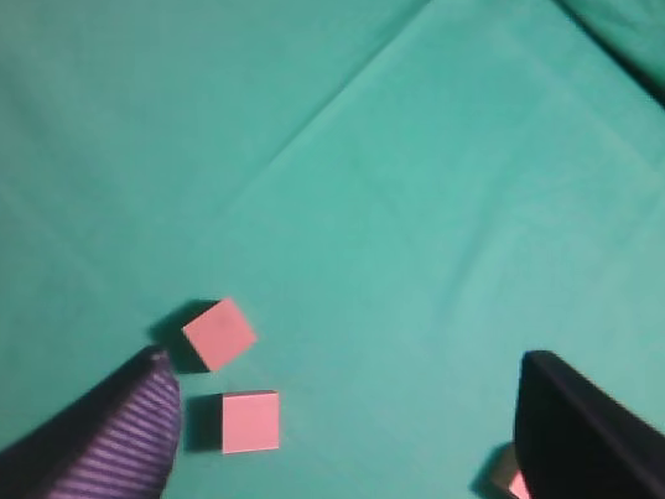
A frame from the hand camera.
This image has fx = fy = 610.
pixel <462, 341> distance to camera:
40.0 cm
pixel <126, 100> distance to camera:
38.0 cm
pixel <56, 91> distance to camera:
37.4 cm
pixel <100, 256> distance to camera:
36.4 cm
